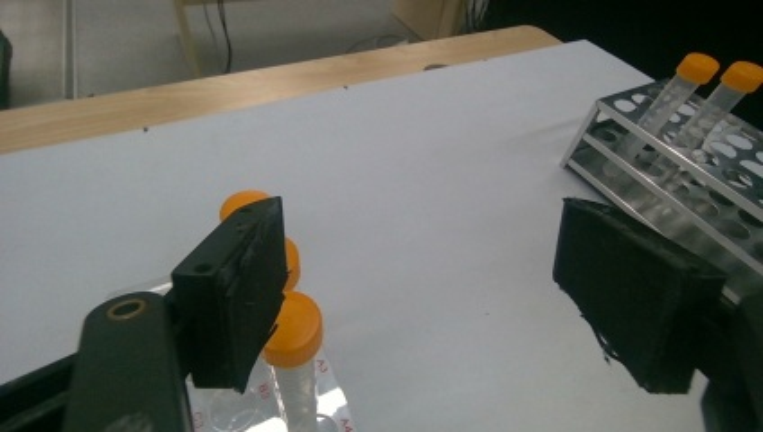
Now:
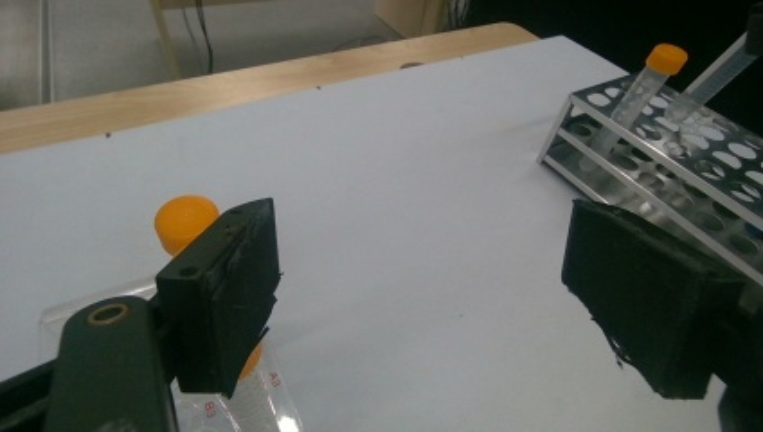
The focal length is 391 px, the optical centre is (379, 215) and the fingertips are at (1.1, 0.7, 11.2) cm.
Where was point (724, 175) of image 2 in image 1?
[751, 184]
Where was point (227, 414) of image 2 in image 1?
[277, 397]
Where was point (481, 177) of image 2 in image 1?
[505, 179]
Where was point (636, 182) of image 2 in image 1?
[660, 188]
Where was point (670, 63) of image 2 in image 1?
[701, 72]
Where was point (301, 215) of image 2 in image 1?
[331, 212]
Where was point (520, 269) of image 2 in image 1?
[544, 270]
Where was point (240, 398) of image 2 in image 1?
[287, 384]
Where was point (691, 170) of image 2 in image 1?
[718, 177]
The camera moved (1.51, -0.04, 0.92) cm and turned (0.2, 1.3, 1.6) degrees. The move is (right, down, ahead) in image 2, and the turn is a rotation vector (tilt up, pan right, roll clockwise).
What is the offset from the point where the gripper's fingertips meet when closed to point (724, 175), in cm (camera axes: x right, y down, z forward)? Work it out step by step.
In image 1: (751, 184)
Lens distortion: small
Without the rotation = (751, 184) rotated by (-0.2, -1.3, -1.6) degrees = (733, 176)
Shift in x = 733 - 724 = 9 px, too small to triangulate
Depth ~ 26.0 cm
Right of the camera ~ 23.2 cm
Down from the camera ~ -2.7 cm
From the fingertips = (right, down, depth) - fingertips = (23.2, -2.7, 26.0) - (1.1, 0.7, 11.2) = (22.1, -3.4, 14.8) cm
Between the fingers? no
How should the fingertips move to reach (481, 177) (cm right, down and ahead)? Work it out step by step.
In image 1: (505, 179)
Lens distortion: small, but there's too little parallax to triangulate reliably
Depth ~ 34.3 cm
Right of the camera = (x - centre x) * depth / focal length = (481 - 379) * 34.3 / 391 = 8.9 cm
Down from the camera = (y - centre y) * depth / focal length = (177 - 215) * 34.3 / 391 = -3.3 cm
From the fingertips = (right, down, depth) - fingertips = (8.9, -3.3, 34.3) - (1.1, 0.7, 11.2) = (7.8, -4.0, 23.1) cm
Between the fingers? no
